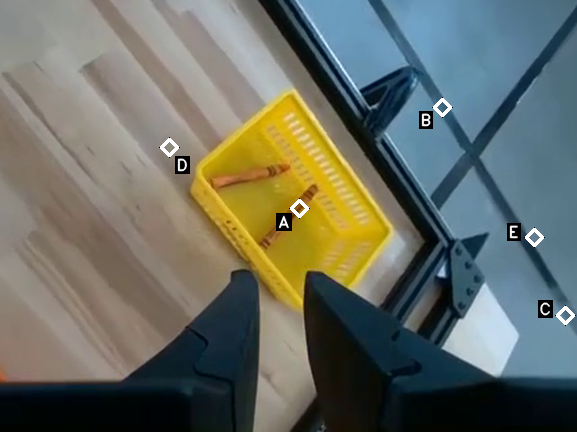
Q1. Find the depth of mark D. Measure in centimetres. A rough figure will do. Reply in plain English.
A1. About 34cm from the camera.

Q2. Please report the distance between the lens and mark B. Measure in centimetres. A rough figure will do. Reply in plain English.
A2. Approximately 197cm.

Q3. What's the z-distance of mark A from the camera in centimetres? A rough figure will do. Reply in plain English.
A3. Approximately 38cm.

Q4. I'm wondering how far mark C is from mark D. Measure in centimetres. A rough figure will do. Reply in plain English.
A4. It comes to 248cm.

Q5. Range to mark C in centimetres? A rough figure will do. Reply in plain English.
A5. I'd say 228cm.

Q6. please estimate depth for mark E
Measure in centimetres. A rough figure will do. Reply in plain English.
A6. The camera is 223cm from mark E.

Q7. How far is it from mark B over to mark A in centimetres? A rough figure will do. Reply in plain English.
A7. Best guess: 178cm.

